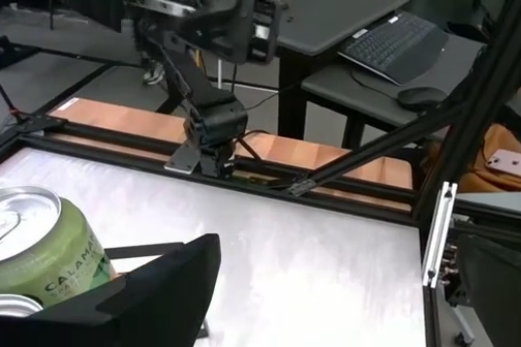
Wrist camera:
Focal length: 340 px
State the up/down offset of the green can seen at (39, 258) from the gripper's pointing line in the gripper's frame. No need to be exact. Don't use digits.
Thirty-five millimetres down.
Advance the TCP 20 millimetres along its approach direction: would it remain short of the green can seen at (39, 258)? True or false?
True.
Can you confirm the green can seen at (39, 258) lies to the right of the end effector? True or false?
False.
